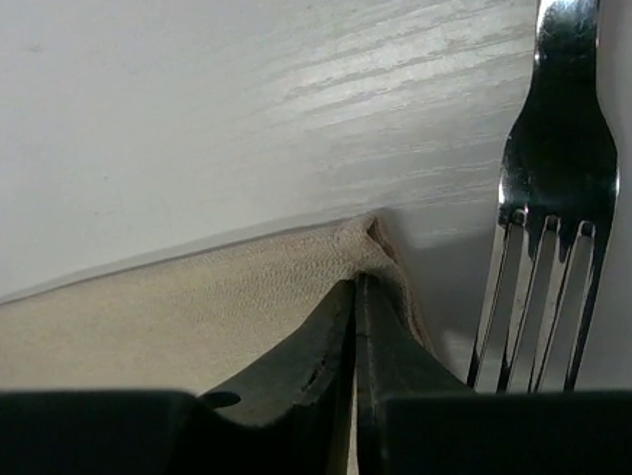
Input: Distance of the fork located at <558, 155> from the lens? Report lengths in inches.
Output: Roughly 4.3 in.
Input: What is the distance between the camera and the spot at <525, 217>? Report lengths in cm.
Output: Somewhere near 11.7 cm.
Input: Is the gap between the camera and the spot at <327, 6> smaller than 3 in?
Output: no
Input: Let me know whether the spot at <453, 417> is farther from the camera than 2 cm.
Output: yes
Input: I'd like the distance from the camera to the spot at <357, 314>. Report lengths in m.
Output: Approximately 0.116 m.
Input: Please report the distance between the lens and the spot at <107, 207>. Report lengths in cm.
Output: The spot at <107, 207> sits about 19.4 cm away.
